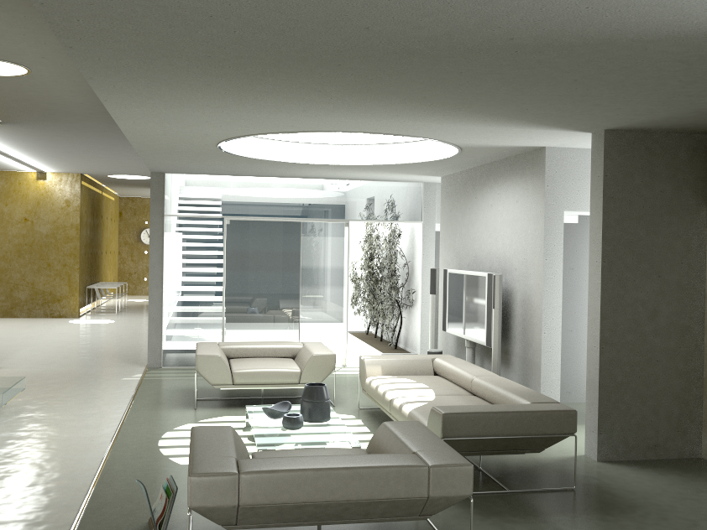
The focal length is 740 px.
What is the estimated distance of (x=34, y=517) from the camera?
15.0ft

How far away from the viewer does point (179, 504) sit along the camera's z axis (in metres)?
4.87

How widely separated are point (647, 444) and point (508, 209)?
2.80 meters

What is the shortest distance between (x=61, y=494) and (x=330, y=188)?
648 centimetres

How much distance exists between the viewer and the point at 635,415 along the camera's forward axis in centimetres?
616

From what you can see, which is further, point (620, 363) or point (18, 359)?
point (18, 359)

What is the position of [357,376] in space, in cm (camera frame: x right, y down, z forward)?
(5, 148, 987)

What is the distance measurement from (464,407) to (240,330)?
5661mm

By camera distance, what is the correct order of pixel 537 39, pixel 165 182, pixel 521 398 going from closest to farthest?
pixel 537 39, pixel 521 398, pixel 165 182

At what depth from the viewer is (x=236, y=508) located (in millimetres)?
3712

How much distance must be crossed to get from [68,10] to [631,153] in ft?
15.0

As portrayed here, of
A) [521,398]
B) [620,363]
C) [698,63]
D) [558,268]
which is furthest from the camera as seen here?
[558,268]

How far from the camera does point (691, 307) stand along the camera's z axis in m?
6.24

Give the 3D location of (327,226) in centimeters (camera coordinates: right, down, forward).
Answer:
(-37, -55, 1066)

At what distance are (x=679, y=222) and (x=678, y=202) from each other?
0.17m

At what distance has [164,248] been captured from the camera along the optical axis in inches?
404

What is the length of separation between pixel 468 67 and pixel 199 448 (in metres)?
2.57

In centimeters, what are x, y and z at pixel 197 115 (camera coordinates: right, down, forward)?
(-120, -115, 570)

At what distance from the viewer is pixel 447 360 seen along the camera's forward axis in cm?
756

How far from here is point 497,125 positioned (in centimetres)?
594

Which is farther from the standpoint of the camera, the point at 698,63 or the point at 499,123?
the point at 499,123

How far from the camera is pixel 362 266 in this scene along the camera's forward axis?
12.7m

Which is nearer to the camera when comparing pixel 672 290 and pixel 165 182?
pixel 672 290
